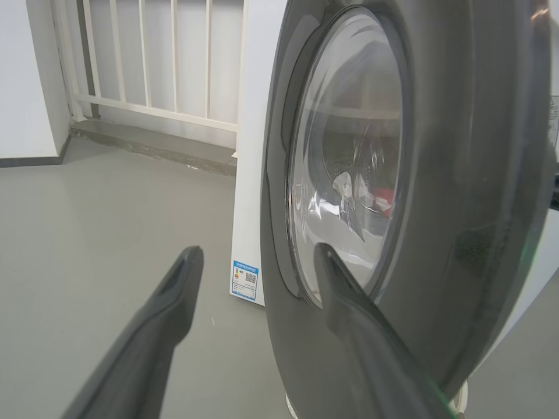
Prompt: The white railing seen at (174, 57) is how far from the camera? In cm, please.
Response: 125.2 cm.

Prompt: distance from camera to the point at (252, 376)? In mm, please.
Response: 551 mm.

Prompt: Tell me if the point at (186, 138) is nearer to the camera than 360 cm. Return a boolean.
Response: True

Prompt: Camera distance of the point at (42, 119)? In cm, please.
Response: 106.9 cm.

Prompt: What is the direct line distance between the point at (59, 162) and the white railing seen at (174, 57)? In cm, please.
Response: 67.2 cm.

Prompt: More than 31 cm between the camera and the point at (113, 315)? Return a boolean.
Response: True

